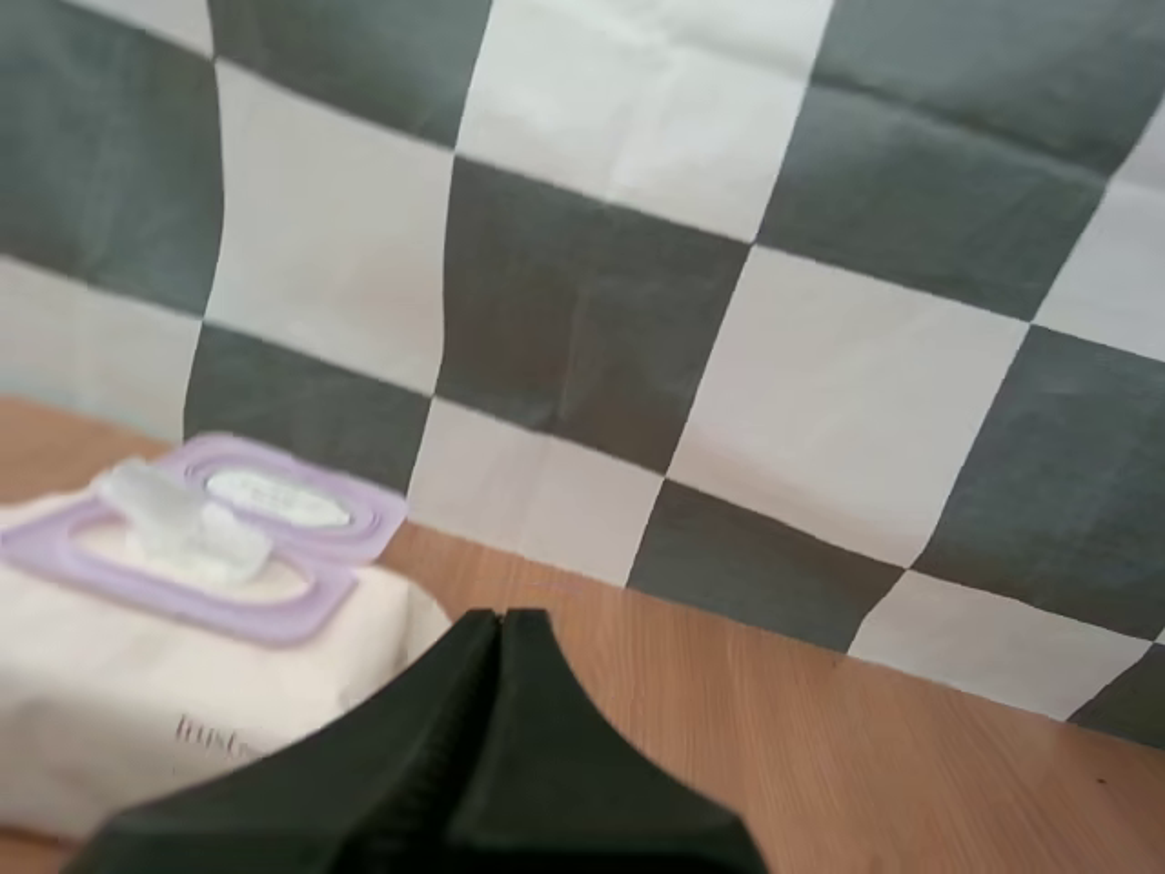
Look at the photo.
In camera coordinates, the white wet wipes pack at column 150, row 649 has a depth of 8 in.
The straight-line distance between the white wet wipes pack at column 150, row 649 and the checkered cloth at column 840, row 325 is 13 in.
